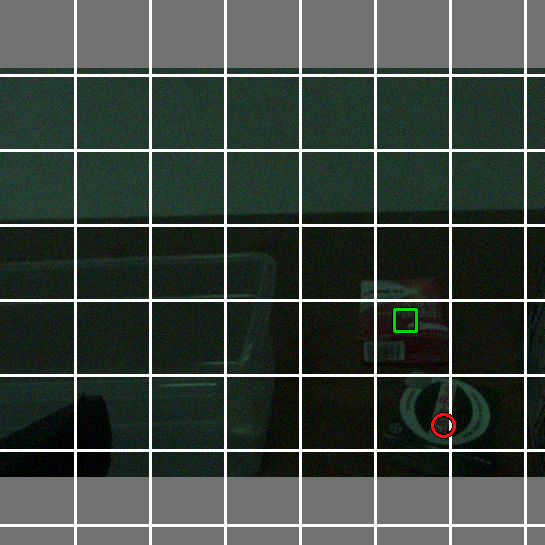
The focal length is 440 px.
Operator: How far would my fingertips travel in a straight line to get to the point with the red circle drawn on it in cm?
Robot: 19.3cm.
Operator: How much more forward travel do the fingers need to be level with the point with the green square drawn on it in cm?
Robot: 22.5cm.
